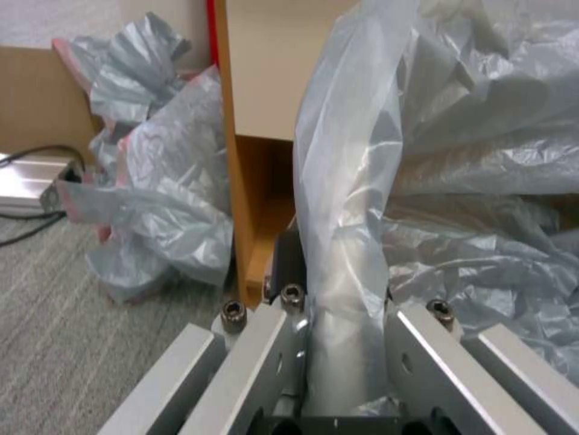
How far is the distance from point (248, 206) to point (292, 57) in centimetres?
21.3

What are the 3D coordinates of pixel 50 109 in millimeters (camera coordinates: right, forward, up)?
(-600, 730, 201)

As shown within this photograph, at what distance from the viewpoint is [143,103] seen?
66.2cm

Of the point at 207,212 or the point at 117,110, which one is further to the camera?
the point at 117,110

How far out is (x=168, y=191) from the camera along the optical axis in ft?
1.501

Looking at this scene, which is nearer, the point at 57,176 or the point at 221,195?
the point at 221,195

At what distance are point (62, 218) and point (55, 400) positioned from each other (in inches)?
13.91

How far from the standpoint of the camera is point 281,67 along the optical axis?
32.4cm

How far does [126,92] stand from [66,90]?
0.185 meters

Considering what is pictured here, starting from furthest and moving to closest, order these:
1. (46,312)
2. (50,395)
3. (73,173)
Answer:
(73,173) → (46,312) → (50,395)

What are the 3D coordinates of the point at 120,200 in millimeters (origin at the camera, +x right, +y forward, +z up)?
(-255, 440, 18)

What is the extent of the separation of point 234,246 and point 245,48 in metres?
0.235

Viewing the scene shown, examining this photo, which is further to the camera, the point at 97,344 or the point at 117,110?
the point at 117,110

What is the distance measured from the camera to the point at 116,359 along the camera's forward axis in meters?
0.480

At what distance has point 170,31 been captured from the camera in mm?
750

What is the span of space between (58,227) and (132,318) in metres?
0.293

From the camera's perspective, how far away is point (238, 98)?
349mm

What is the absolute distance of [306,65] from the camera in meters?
0.319

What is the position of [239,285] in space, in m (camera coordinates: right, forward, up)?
(-0.089, 0.509, -0.088)

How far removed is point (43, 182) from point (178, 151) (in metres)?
0.430

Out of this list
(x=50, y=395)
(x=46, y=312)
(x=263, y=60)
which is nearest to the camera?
(x=263, y=60)

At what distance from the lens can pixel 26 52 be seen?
676mm

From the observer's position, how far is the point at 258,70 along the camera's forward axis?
330 millimetres
